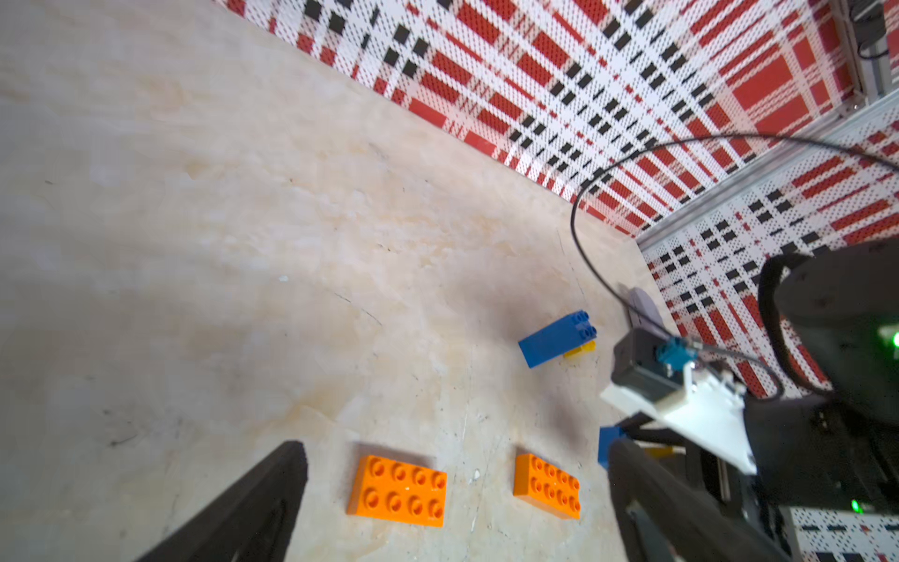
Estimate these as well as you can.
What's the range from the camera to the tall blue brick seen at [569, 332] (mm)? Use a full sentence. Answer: The camera sees the tall blue brick seen at [569, 332] at a depth of 330 millimeters.
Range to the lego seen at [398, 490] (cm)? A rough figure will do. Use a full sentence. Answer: Measured from the camera, the lego seen at [398, 490] is 21 centimeters away.
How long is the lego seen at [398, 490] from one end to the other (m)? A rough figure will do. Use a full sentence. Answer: Along its longest axis, the lego seen at [398, 490] measures 0.07 meters.
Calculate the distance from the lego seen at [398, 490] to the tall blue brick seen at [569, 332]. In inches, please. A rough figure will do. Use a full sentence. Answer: The distance of the lego seen at [398, 490] from the tall blue brick seen at [569, 332] is about 8 inches.
